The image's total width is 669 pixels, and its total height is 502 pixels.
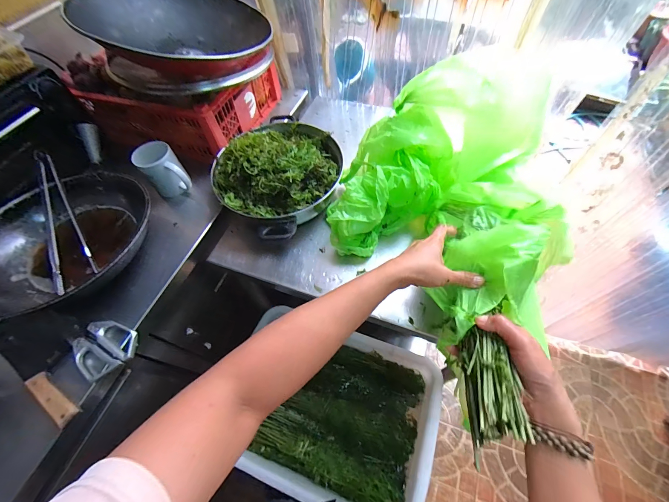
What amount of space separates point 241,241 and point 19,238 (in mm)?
419

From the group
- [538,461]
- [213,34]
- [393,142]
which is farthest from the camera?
[213,34]

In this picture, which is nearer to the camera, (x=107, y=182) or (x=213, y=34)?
(x=107, y=182)

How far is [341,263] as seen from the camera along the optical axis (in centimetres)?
56.9

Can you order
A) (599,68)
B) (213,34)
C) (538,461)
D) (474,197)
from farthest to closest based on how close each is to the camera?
(213,34)
(599,68)
(474,197)
(538,461)

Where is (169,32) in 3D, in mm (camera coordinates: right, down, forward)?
(-388, -515, 684)

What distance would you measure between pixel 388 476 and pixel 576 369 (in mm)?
1008

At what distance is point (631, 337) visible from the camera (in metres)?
1.043

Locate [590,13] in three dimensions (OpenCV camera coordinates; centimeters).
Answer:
(45.4, -42.1, 51.4)

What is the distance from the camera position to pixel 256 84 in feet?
2.431

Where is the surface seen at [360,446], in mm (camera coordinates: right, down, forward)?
(59, 445, 660)

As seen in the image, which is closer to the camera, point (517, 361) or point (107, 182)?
point (517, 361)

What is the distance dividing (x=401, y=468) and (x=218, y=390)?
1.979ft

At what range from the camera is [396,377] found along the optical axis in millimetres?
758

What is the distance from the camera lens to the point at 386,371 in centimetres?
76.5

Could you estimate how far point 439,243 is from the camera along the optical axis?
37.0 centimetres

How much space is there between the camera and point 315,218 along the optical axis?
24.05 inches

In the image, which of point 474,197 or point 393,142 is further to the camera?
point 393,142

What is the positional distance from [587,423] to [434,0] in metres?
1.424

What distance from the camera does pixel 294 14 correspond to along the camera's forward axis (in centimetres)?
70.0

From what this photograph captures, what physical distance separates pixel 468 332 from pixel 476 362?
1.37 inches

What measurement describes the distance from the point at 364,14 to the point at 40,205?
0.782m

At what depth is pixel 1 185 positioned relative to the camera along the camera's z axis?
64.0 centimetres
